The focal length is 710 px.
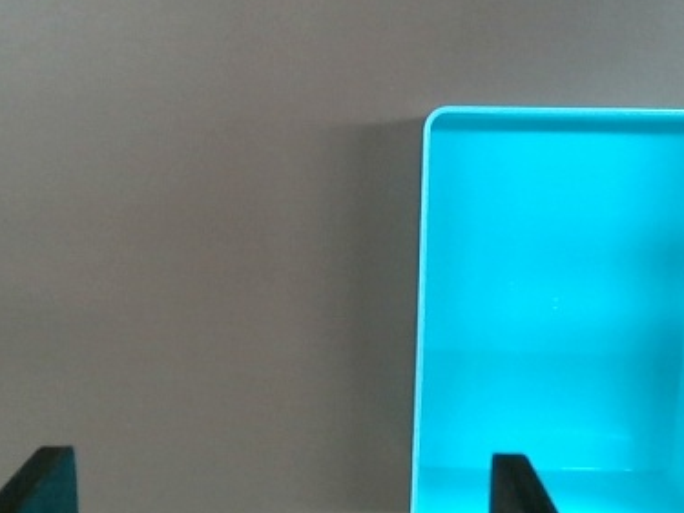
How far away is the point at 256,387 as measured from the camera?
0.607 meters

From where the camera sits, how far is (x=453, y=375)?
0.602 metres

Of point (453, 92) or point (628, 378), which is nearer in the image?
point (453, 92)

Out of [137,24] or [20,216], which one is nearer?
[137,24]

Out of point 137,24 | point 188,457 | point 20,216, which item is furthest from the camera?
point 188,457

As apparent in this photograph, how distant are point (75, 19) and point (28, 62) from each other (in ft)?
0.171

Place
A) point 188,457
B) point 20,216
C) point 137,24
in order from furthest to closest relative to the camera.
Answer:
point 188,457, point 20,216, point 137,24

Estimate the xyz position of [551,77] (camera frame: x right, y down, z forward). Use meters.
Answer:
(0.163, -0.139, 0.541)

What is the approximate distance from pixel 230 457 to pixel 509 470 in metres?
0.517

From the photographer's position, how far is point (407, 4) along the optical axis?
53.0 centimetres

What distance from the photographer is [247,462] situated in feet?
2.045

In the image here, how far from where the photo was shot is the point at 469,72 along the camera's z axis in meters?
0.541

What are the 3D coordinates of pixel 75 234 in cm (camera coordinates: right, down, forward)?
(-21.9, -1.8, 57.7)

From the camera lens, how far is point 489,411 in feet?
1.997

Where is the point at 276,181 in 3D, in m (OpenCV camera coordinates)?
(-0.053, -0.060, 0.564)

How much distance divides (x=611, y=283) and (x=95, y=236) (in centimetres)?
42.4

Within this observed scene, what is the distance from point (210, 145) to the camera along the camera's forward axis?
1.831ft

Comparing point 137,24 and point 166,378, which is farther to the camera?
point 166,378

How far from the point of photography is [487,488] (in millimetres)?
601

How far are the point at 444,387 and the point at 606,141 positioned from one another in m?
0.241

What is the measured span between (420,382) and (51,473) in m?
0.442

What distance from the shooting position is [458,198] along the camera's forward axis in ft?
1.852

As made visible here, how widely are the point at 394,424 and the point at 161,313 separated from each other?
21.8 centimetres
